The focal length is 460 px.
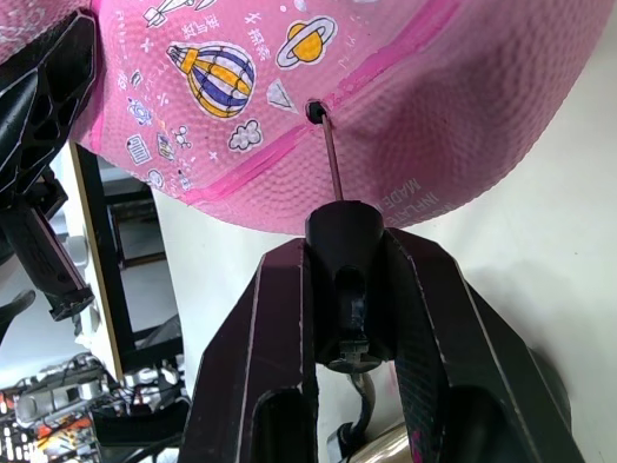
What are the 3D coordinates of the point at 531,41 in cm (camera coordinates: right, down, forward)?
(3.6, -3.1, 7.4)

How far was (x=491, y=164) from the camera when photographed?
97mm

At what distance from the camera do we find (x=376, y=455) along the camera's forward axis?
0.263m

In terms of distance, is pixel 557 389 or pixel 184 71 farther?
pixel 557 389

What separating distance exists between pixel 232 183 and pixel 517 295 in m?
0.115

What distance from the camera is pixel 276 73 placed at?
11.2 cm

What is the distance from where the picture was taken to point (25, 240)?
156 mm

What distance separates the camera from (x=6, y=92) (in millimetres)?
128

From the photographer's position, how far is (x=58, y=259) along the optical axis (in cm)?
15.8

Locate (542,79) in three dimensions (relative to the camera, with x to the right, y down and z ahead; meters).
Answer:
(0.041, -0.027, 0.080)

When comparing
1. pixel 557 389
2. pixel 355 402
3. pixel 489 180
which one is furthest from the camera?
pixel 355 402

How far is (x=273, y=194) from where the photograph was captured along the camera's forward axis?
0.423 ft

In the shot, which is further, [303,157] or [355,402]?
[355,402]

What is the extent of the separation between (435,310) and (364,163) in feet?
0.166

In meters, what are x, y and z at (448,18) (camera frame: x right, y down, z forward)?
(0.023, -0.035, 0.074)

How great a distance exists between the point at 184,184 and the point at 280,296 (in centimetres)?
8.3

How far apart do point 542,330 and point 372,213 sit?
0.112 meters

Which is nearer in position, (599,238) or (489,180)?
(489,180)

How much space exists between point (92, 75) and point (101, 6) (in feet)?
0.073

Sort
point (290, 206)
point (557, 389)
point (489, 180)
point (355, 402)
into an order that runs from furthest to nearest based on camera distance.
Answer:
point (355, 402)
point (557, 389)
point (290, 206)
point (489, 180)

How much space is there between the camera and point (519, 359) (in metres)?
0.063

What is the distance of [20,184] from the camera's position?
15.2 centimetres

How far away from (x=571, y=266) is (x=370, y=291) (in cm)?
10.5
